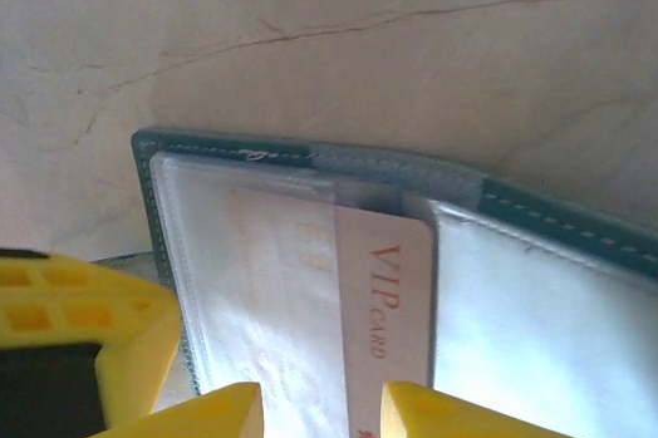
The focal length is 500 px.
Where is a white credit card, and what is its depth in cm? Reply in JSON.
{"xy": [384, 251], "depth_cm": 10.4}
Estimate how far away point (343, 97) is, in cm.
10.5
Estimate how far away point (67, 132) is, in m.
0.159
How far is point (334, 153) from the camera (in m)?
0.110
